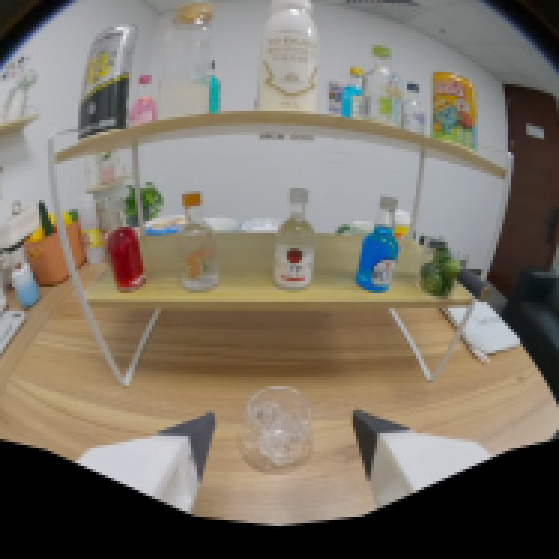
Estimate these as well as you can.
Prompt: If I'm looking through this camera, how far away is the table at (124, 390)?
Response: ~0.311 meters.

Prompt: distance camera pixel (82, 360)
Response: ~0.344 meters.

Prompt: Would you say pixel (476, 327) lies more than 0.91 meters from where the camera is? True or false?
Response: False.

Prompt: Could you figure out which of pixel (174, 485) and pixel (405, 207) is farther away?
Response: Pixel (405, 207).

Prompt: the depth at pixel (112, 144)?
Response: ~0.190 meters.

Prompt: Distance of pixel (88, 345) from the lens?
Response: ~0.377 meters.

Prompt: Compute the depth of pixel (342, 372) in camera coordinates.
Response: ~0.369 meters.

